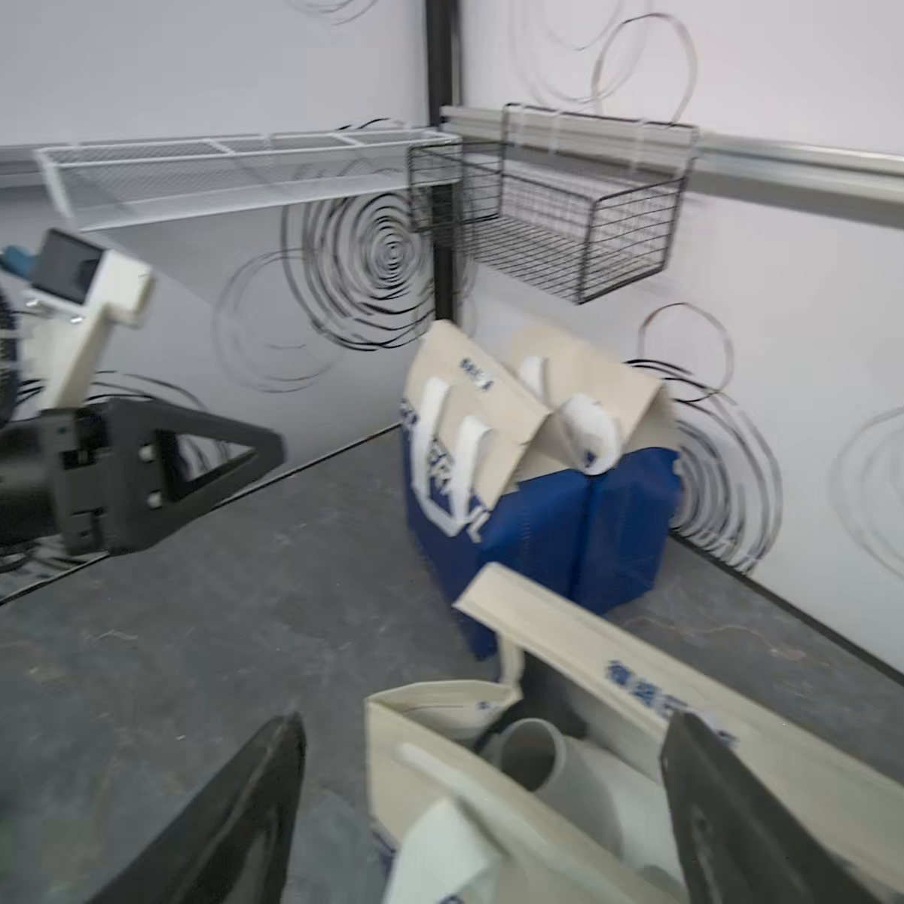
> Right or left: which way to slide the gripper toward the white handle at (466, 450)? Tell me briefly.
The white handle at (466, 450)? left.
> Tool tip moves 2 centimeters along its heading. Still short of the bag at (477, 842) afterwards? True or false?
true
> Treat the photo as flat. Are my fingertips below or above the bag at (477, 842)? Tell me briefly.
In the photo, the fingertips are above the bag at (477, 842).
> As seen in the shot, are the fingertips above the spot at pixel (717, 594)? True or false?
False.
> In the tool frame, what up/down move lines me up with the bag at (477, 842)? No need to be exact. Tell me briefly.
The gripper should go 12 centimeters down.
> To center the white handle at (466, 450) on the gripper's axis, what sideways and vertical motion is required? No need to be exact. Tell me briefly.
You'd move 2 centimeters left and 10 centimeters down.
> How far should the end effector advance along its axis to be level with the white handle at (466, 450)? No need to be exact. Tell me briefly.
Roughly 31 centimeters.
